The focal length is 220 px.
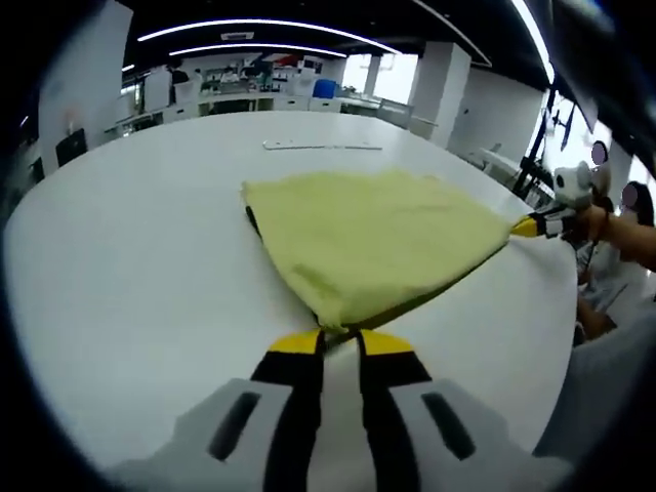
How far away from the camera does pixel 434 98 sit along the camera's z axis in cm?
336.2

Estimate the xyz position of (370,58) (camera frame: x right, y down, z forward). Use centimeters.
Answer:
(100.6, -558.1, 481.2)

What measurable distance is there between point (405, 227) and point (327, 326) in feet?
0.51

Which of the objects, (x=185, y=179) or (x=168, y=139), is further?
(x=168, y=139)

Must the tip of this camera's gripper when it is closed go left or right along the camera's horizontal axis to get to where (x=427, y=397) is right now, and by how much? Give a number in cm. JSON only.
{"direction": "right", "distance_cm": 3.3}

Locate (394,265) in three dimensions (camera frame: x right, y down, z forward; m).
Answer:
(0.049, 0.021, 0.183)

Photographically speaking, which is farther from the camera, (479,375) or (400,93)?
(400,93)

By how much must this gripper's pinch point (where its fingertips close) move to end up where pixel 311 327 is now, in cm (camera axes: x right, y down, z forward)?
(-1.5, 0.7, 1.2)

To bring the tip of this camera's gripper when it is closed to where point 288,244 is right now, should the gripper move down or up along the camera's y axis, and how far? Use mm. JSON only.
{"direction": "up", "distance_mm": 48}

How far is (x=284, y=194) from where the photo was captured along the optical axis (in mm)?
250

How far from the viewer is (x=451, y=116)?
11.635ft

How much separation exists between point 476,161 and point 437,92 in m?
1.91

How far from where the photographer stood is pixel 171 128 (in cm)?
53.4

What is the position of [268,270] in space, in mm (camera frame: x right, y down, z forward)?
(-56, 23, 167)

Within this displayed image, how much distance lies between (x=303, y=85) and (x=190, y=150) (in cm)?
223.2

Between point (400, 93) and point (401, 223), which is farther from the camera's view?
point (400, 93)

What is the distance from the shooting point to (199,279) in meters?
0.14

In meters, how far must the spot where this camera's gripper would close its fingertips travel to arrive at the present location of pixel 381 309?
0.04

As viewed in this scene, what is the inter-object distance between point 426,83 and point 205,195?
495.9 centimetres

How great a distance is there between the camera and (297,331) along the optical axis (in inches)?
5.20

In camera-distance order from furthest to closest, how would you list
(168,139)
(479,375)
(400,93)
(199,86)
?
(400,93) → (199,86) → (168,139) → (479,375)

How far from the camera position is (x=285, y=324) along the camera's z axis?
0.14 metres

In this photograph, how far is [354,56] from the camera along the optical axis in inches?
201.84

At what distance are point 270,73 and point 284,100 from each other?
409.4cm

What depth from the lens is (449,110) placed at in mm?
3429

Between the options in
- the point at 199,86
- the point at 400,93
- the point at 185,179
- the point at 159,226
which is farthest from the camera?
the point at 400,93

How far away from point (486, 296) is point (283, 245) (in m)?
0.21
